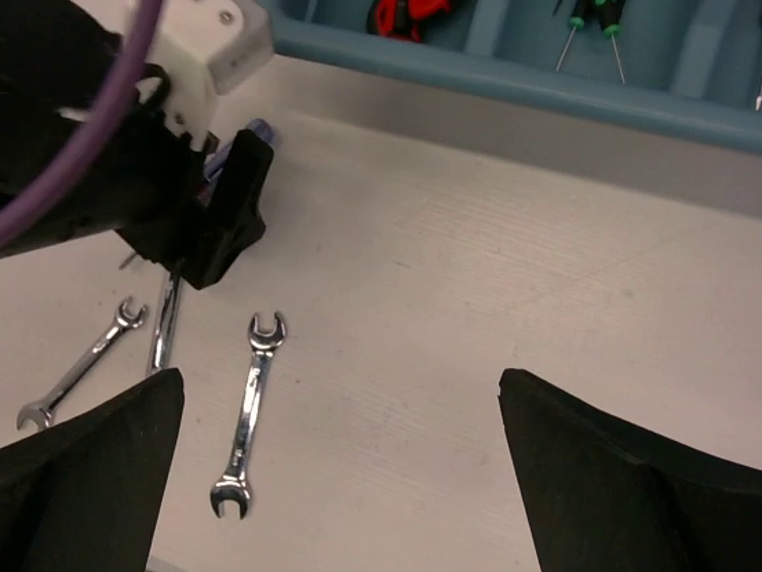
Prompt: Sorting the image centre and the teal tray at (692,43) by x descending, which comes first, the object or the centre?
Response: the object

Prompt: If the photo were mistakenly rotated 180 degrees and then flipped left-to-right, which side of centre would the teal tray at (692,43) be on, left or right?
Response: right

